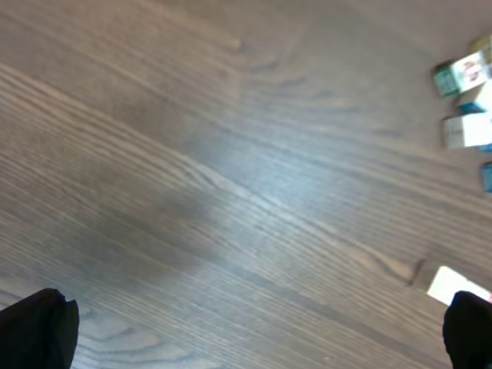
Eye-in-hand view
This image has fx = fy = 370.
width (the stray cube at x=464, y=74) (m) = 0.03
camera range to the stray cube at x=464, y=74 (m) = 0.36
